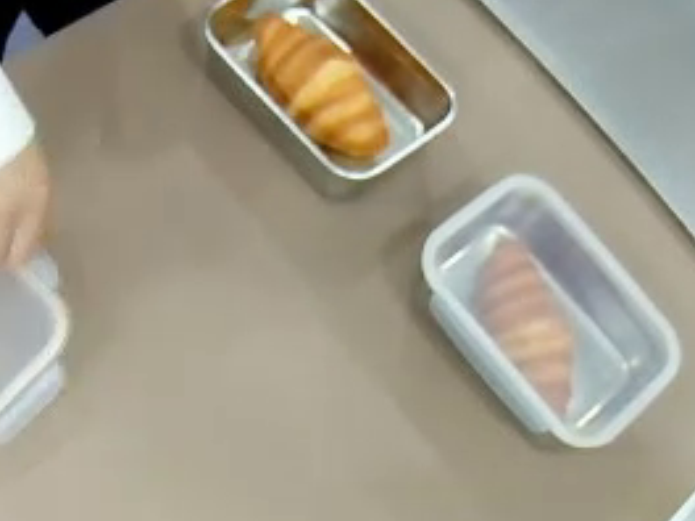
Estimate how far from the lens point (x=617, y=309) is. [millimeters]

700mm.

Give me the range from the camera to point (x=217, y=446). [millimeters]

640mm.

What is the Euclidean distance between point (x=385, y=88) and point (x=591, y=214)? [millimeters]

200mm.

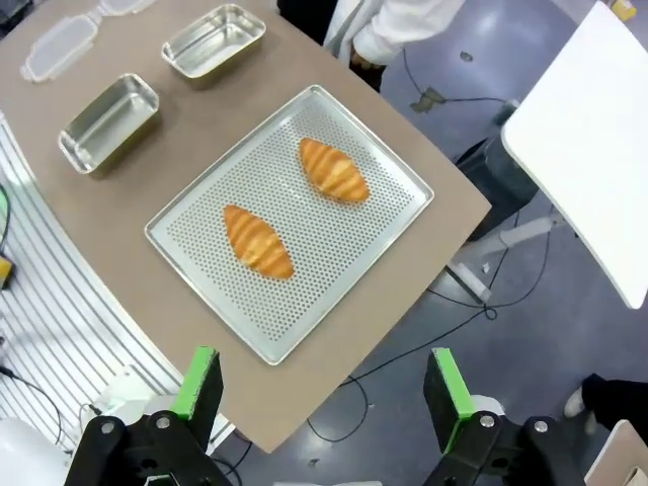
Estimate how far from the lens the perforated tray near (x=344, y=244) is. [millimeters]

605mm.

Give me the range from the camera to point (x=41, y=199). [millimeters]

650mm.

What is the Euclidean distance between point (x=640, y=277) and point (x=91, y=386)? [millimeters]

1340mm.

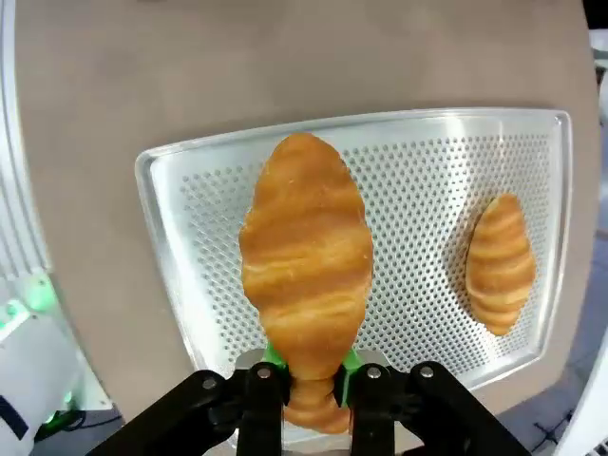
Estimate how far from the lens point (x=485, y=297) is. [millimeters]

280mm.

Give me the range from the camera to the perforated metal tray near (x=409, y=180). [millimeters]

272mm.

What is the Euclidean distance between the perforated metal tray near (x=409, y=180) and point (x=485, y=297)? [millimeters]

127mm.

